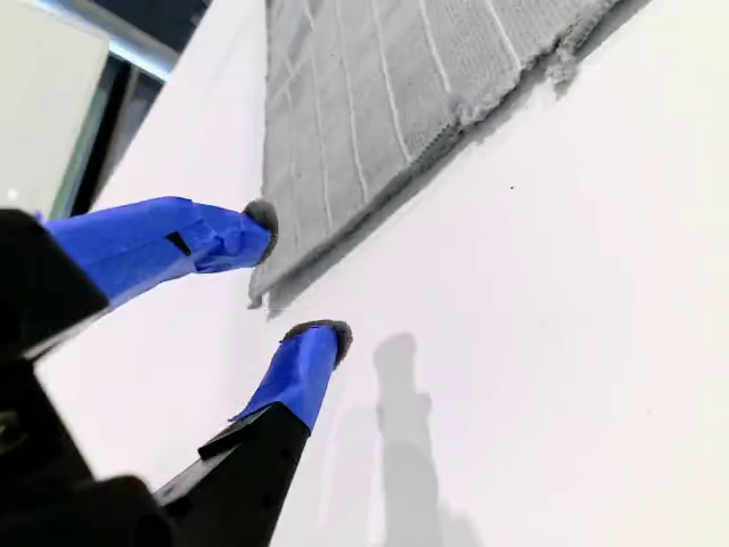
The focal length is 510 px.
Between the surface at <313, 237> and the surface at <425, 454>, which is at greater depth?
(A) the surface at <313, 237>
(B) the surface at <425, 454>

(A)

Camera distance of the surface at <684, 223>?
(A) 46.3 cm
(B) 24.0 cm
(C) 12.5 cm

(C)

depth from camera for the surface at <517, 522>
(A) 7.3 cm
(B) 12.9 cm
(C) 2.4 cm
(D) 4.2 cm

(B)

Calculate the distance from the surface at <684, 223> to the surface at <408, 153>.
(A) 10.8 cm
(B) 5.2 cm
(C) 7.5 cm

(A)

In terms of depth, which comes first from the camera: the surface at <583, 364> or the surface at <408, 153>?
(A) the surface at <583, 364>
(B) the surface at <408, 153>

(A)

